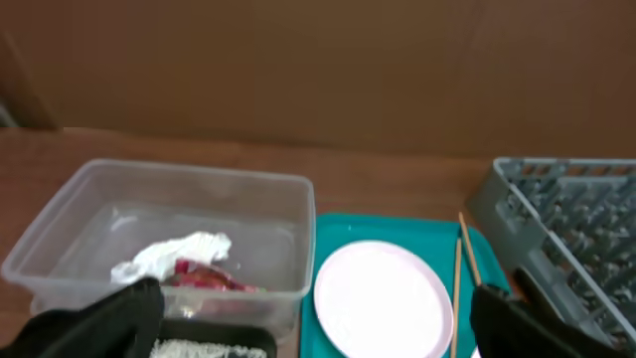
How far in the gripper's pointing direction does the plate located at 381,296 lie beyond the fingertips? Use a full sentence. Along the tool axis, the plate located at 381,296 sits beyond the tool tip by 26 cm.
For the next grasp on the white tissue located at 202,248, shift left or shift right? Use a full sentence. Compared with the jaws, the white tissue located at 202,248 is off to the left.
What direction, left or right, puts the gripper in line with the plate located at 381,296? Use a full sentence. The lateral correction needed for the plate located at 381,296 is to the right.
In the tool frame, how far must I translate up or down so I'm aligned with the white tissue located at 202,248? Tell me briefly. You'd move 20 cm down.
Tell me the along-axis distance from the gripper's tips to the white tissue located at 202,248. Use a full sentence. The forward distance from the fingertips along the gripper's axis to the white tissue located at 202,248 is 28 cm.
